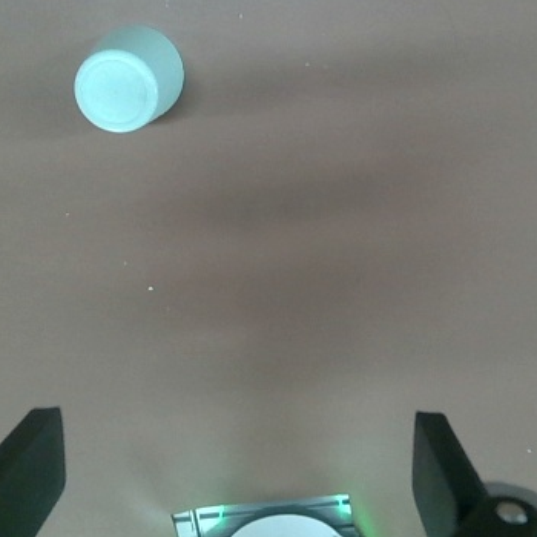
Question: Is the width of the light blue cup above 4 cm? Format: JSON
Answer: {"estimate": true}

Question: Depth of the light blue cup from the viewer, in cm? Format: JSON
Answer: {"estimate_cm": 39.7}

